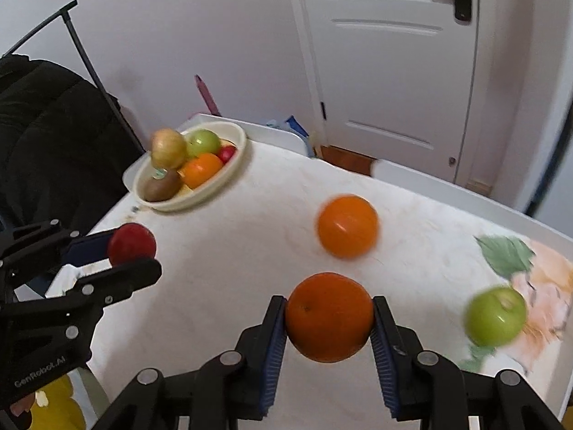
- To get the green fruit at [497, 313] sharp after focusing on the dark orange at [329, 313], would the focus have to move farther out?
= yes
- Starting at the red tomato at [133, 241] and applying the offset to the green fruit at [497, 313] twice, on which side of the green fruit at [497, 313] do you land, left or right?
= right
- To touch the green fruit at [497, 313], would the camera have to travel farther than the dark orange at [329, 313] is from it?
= yes
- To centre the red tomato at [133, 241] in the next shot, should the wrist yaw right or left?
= left
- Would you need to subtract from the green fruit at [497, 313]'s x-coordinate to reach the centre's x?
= yes
